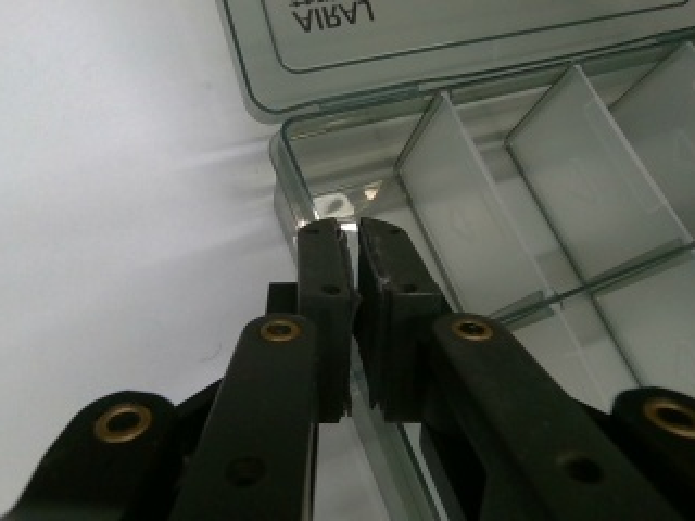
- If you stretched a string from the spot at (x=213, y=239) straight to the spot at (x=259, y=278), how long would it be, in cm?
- roughly 1.9 centimeters
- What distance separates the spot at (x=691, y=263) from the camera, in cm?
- roughly 13.2 centimeters
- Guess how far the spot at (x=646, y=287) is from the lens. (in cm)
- roughly 14.7 centimeters
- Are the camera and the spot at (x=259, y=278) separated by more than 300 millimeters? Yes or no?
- no
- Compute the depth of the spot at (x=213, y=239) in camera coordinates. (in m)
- roughly 0.146 meters
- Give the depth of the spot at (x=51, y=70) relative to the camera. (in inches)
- roughly 6.0 inches
